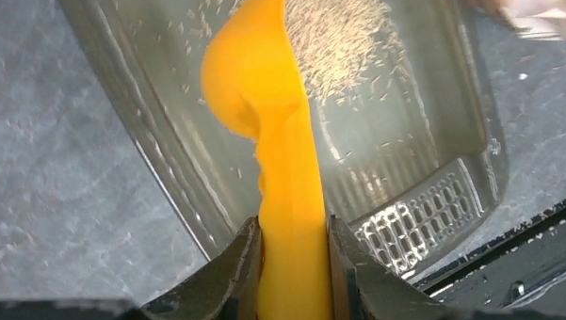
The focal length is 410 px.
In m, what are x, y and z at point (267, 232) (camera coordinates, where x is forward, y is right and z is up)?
(0.129, -0.005, -0.023)

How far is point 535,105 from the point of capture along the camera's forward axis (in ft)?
1.339

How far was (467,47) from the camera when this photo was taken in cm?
31.8

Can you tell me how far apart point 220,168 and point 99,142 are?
0.104 m

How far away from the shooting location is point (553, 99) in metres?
0.410

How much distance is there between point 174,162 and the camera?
35.8 centimetres

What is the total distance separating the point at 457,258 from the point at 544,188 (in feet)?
0.405

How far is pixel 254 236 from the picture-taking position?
0.120 m

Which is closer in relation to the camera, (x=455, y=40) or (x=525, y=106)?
(x=455, y=40)

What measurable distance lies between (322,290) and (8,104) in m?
0.330

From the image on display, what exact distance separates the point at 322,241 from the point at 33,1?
323 mm

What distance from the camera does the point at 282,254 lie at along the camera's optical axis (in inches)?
4.82

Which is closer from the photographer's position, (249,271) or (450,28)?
(249,271)

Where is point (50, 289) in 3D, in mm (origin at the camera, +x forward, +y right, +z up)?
(369, -208, -116)

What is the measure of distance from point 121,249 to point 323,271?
300mm

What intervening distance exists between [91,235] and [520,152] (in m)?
0.429

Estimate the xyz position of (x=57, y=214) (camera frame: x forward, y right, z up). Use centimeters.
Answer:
(35.8, -19.4, -4.7)

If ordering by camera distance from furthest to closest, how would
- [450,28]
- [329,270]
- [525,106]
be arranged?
1. [525,106]
2. [450,28]
3. [329,270]

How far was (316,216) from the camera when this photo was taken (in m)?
0.132

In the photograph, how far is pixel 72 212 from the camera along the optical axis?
35.9 cm

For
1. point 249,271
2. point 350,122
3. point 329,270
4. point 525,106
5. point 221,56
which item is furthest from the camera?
point 525,106

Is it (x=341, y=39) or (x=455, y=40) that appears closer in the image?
(x=455, y=40)

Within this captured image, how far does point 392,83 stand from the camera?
37.9cm
